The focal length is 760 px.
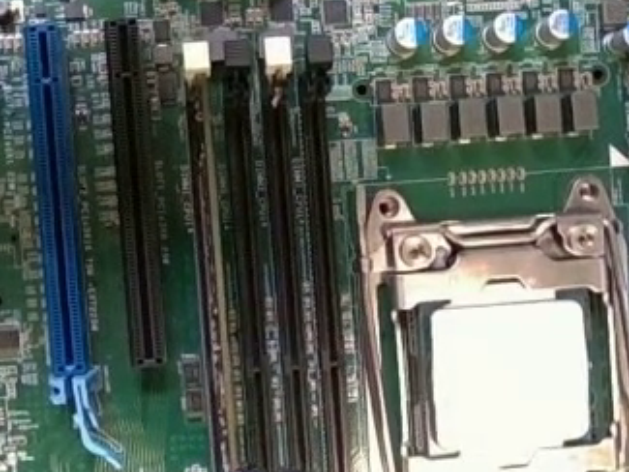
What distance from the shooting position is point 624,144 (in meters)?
0.226

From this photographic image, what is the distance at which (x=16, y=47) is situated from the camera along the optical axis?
7.74 inches

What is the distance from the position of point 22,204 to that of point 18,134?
0.019m

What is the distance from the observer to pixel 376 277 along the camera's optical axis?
0.685ft

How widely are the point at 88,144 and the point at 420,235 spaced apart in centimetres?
9.3

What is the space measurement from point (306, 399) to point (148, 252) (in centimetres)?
5.8

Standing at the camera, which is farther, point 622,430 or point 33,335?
point 622,430

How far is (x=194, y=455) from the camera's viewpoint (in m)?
0.201

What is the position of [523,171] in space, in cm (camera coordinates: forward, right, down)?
(22.0, 5.6, -1.7)

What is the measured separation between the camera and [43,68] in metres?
0.190

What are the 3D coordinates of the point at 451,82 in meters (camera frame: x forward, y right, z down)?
(0.217, 0.037, -0.041)

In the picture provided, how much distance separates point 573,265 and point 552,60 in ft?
0.186

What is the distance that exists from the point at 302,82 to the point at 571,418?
116mm

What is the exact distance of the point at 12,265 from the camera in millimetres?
194

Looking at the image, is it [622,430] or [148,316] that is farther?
[622,430]

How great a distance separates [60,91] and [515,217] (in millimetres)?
126

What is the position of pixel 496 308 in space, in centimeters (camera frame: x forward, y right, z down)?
(21.1, 4.8, 2.0)

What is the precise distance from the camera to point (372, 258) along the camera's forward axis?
209 millimetres

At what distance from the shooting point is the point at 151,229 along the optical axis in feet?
0.649

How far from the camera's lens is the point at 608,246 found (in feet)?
0.724
